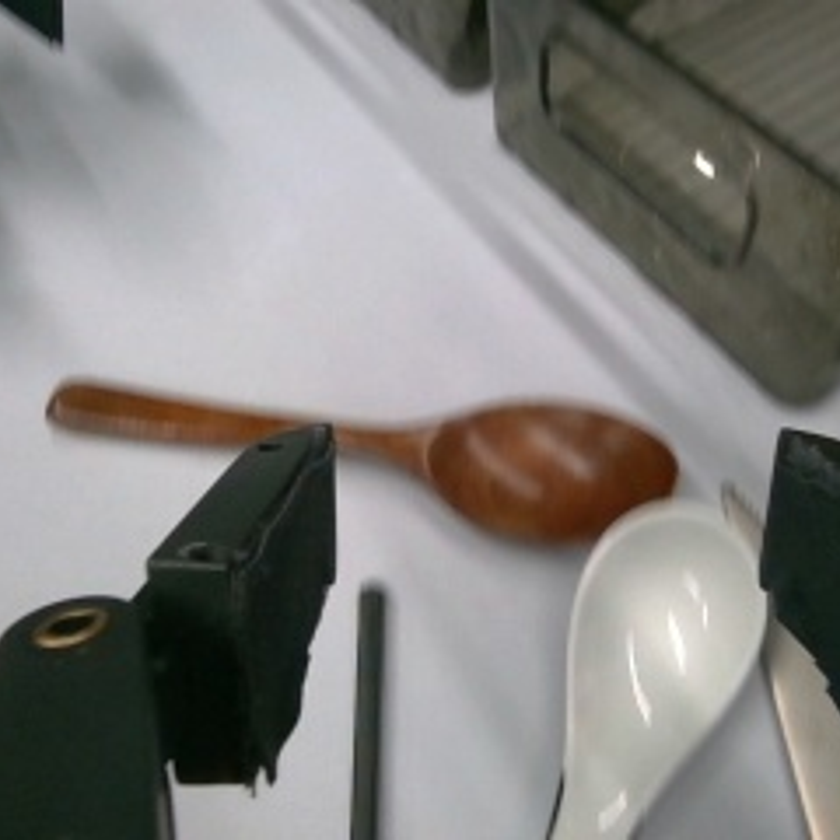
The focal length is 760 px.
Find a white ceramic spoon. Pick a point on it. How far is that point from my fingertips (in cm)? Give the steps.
Where the fingertips would meet: pixel (535, 465), depth ≈ 11.2 cm
White ceramic spoon: pixel (670, 603), depth ≈ 17.3 cm
Forward = object depth - fingertip depth = 17.3 - 11.2 = 6.1 cm
Right of the fingertips ≈ 3.6 cm
Down from the fingertips ≈ 3.5 cm
Total distance = √(forward² + right² + down²) = √(6.1² + 3.6² + 3.5²) = 7.9 cm
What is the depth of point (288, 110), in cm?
29.5
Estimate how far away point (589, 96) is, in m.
0.21
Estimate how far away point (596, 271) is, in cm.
24.3
